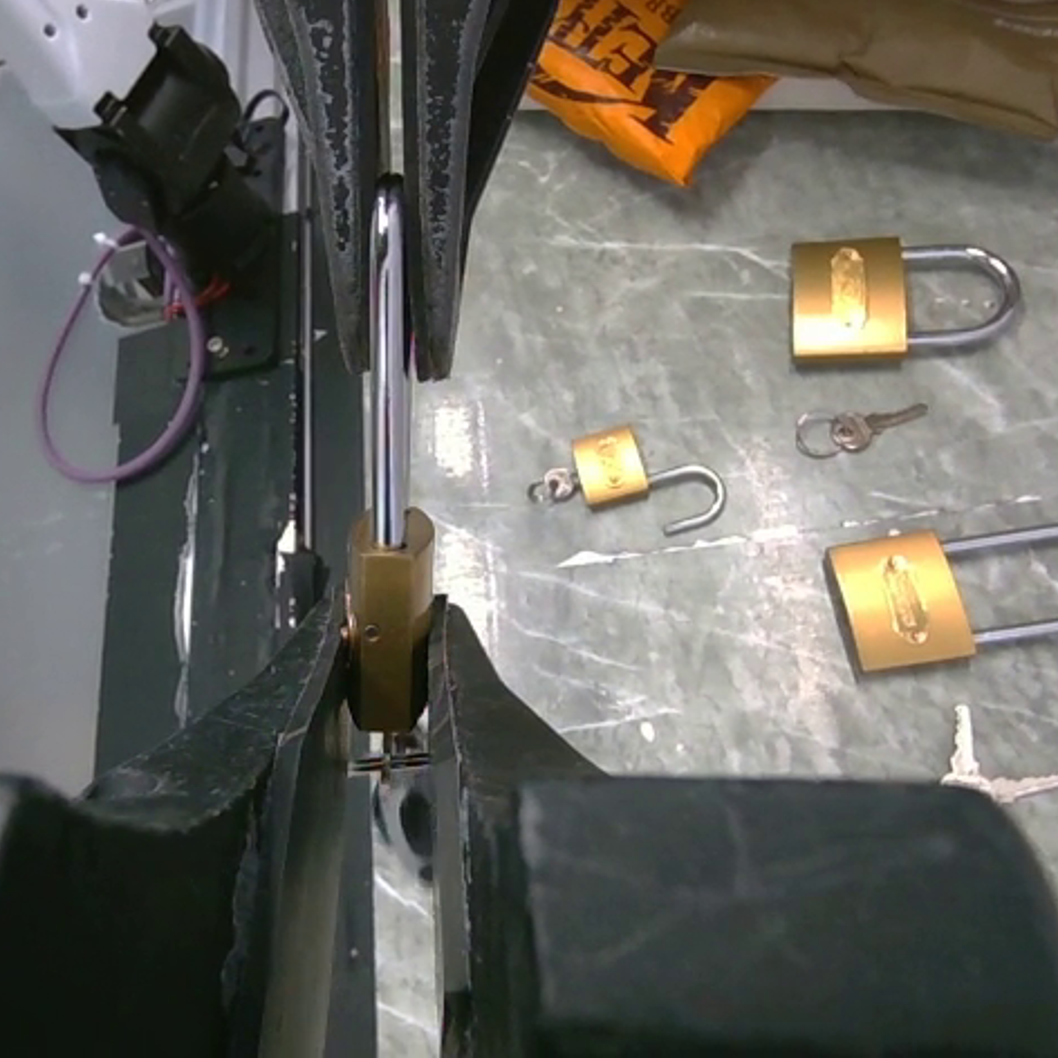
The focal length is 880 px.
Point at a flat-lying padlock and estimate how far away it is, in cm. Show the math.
Position in the image: (895, 588)
Edges: (971, 537), (987, 644)
Size in pixels = √((987 − 971)² + (644 − 537)²) = 108 px
True size ≈ 4.7 cm
Distance = focal length × true size ÷ size in pixels = 880 × 4.7 ÷ 108 = 38.3 cm
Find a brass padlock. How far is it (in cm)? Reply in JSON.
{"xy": [608, 476], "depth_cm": 43.6}
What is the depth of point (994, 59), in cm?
40.8
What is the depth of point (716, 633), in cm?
40.5
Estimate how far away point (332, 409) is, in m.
0.518
